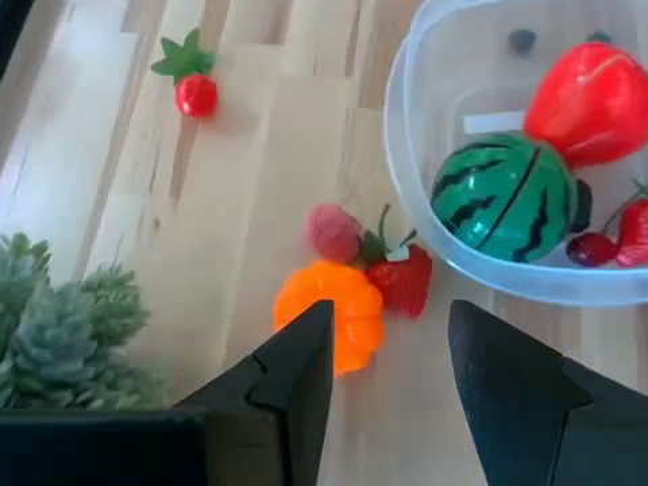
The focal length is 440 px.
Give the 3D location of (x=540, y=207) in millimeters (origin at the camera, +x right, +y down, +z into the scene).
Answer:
(85, -14, 165)

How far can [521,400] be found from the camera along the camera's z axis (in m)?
0.067

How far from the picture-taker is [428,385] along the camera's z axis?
20.6 centimetres

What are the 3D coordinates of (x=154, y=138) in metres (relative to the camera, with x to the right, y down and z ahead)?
(-0.101, -0.063, 0.272)

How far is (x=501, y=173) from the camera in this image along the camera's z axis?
17.0 cm

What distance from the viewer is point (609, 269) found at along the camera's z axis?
19.7 centimetres

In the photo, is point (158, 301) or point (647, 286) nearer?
point (647, 286)

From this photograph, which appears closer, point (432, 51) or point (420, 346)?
point (420, 346)

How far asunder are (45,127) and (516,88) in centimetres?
28.9

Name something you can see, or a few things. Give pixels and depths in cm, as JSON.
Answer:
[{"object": "small red strawberry toy", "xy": [400, 281], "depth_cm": 20.1}]

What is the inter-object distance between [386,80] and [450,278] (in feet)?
0.422

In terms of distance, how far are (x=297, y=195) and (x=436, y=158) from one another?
0.267ft

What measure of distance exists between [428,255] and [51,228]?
21.1 cm

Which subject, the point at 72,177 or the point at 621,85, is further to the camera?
the point at 72,177

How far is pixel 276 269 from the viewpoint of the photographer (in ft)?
0.770

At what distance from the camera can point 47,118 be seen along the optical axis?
28.6 cm

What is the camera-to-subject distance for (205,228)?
9.75 inches

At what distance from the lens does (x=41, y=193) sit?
26.9cm
